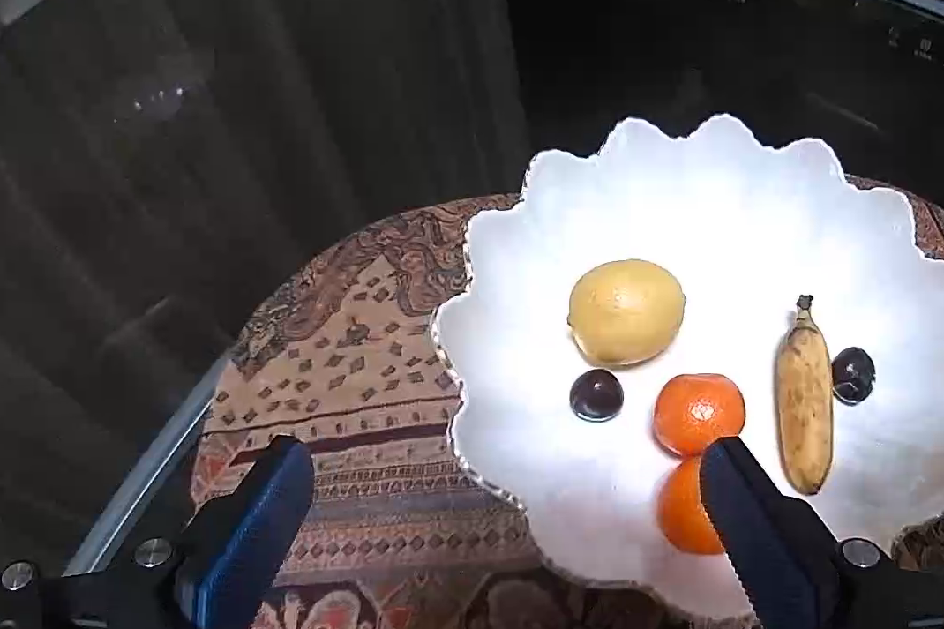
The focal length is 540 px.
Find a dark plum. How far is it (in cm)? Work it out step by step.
Position in the image: (597, 395)
Edges: (569, 396), (623, 396)
Apparent size = 623 − 569 = 54 px
True size ≈ 2.7 cm
Distance from the camera = focal length × true size / apparent size = 540 × 2.7 / 54 = 27.0 cm
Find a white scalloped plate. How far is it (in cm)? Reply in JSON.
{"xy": [910, 261], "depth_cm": 24.6}
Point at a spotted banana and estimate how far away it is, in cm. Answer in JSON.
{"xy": [805, 402], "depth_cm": 23.6}
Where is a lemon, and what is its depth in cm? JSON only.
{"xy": [625, 311], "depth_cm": 26.0}
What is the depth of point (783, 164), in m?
0.30
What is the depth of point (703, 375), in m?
0.24
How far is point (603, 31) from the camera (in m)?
0.46
